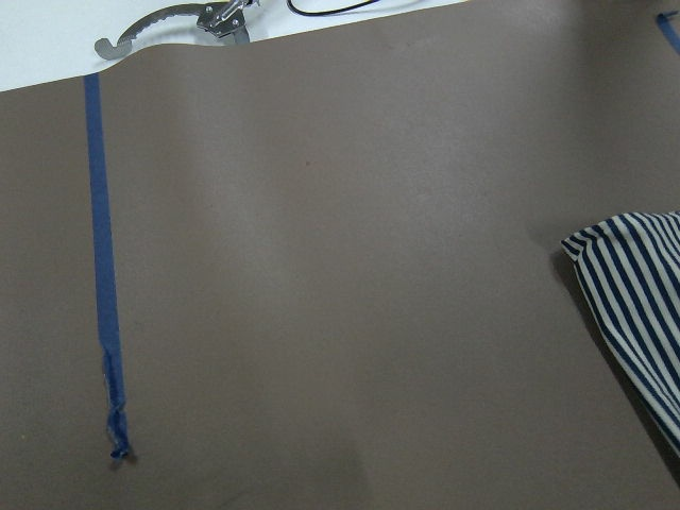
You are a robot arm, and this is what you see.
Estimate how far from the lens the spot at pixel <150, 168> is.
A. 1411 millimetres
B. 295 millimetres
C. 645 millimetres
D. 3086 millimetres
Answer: B
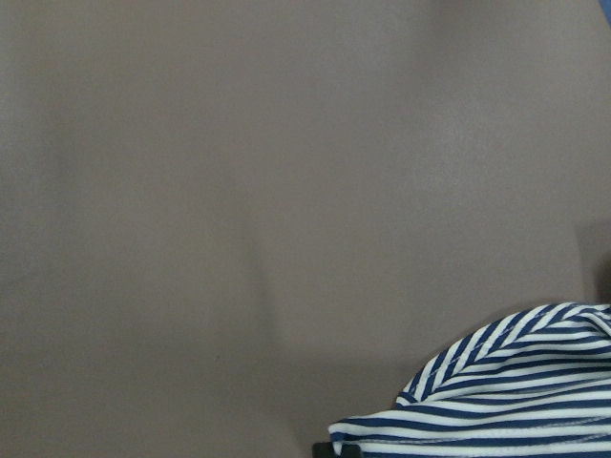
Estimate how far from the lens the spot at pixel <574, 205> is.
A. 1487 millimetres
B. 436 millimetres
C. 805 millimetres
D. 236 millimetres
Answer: D
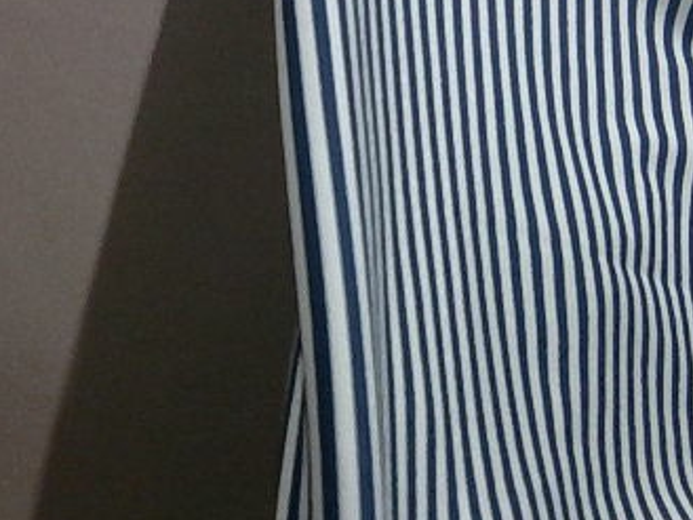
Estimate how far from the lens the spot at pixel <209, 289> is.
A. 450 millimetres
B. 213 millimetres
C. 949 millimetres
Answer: B
